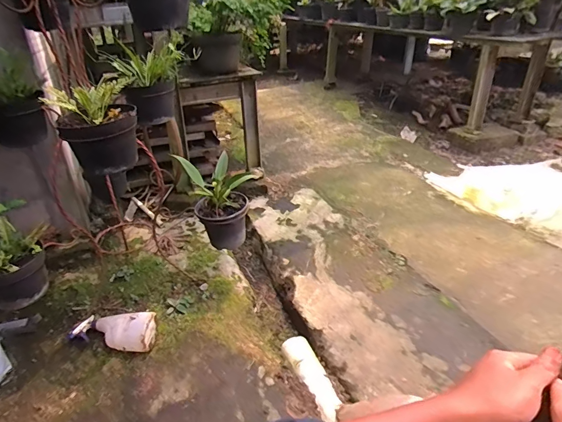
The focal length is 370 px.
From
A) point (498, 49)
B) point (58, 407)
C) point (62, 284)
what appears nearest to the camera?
point (58, 407)

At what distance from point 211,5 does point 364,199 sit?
3.546 ft

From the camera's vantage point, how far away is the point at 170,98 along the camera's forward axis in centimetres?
122.6

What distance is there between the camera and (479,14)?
2144 mm

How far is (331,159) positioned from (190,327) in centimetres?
141.7

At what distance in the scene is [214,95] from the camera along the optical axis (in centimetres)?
171.6

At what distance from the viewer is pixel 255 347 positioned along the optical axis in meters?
1.094

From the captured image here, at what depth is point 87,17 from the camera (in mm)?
1349

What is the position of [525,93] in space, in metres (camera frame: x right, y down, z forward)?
(1.446, -0.701, 2.366)

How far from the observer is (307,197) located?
182.5cm

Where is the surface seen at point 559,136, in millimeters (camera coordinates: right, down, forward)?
(1632, -438, 2361)

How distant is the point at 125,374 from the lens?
993 millimetres

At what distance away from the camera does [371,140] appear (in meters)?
2.435

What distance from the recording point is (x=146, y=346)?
103.7cm

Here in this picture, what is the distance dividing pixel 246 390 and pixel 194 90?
4.186 ft

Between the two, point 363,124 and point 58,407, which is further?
point 363,124

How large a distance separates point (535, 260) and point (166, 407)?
128.6 centimetres

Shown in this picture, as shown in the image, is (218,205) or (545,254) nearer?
(218,205)

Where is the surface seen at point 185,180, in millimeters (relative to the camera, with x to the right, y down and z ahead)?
(-448, -139, 1703)

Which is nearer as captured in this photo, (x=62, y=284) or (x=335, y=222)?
(x=62, y=284)

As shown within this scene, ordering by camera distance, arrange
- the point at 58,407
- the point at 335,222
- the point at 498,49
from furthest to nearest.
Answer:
the point at 498,49 → the point at 335,222 → the point at 58,407

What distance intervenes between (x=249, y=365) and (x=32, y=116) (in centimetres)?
93.5

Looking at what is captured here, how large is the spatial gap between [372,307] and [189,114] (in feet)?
4.750
